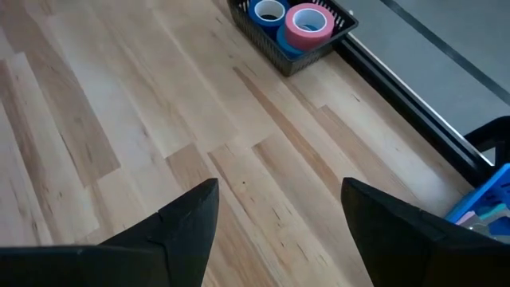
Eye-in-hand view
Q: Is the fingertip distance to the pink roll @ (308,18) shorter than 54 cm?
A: Yes
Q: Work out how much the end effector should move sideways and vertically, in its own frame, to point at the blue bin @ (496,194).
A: The sideways and vertical offset from the gripper's axis to the blue bin @ (496,194) is 23.3 cm right and 8.6 cm down.
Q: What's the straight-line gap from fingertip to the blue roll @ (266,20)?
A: 30.5 cm.
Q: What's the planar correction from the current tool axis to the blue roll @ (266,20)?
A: Move the gripper 0.2 cm left and 9.0 cm up.
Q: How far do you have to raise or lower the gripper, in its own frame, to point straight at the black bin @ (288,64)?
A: For the arm to point straight at the black bin @ (288,64), its up/down shift in the tool frame is 3.5 cm up.
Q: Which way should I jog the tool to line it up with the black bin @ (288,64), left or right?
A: The answer is right.
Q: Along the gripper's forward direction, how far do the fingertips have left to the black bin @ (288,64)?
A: The black bin @ (288,64): 23.5 cm.
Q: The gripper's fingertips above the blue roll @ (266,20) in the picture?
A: No.
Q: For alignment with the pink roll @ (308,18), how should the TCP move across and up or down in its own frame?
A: Go 5.2 cm right and 9.0 cm up.
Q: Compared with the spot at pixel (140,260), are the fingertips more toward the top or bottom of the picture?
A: The fingertips are closer to the top edge than the spot at pixel (140,260).
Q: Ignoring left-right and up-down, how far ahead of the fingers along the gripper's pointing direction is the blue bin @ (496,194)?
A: Estimated 13.3 cm.
